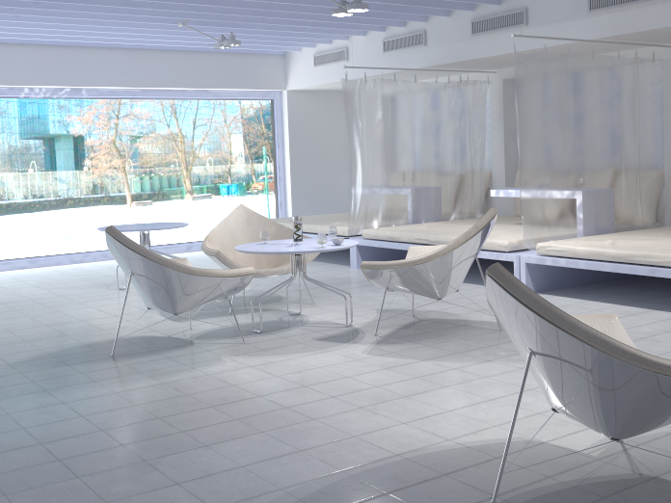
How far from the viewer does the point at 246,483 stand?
2.97 metres

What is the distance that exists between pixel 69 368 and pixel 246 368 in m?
1.00

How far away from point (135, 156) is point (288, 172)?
226 centimetres

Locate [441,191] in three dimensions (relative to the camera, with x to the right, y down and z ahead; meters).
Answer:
(1.11, -0.64, 8.96)

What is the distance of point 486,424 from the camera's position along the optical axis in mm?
3491

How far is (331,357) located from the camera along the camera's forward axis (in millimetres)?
4745

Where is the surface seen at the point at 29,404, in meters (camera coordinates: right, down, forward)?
(-1.44, 0.72, 4.07)

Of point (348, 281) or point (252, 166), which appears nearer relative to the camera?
point (348, 281)

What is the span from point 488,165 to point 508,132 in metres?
0.60

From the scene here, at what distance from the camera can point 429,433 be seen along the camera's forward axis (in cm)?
342

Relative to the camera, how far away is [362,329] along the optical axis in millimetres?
5495

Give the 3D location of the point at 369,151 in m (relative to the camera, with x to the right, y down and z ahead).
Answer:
(0.34, -0.99, 8.44)

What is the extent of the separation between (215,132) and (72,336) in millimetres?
7234

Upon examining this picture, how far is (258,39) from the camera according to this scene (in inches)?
377

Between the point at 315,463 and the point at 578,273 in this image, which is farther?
the point at 578,273

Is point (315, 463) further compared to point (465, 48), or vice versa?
point (465, 48)

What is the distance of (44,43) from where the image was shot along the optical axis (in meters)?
9.28

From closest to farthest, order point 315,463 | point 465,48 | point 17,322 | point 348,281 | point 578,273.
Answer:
point 315,463 → point 17,322 → point 578,273 → point 348,281 → point 465,48

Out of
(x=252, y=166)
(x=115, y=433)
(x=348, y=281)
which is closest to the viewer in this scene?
(x=115, y=433)

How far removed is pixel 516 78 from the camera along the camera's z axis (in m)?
6.41

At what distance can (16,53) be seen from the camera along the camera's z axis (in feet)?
30.0

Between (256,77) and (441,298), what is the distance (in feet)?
20.8

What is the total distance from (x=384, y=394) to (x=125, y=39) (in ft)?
22.0
